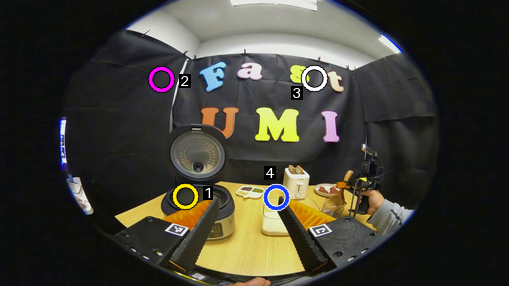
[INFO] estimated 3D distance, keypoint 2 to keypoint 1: 104 centimeters
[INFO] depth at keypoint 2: 71 centimeters
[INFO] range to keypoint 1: 36 centimeters
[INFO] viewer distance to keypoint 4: 62 centimeters
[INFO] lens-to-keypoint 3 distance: 90 centimeters
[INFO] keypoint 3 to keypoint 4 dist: 112 centimeters
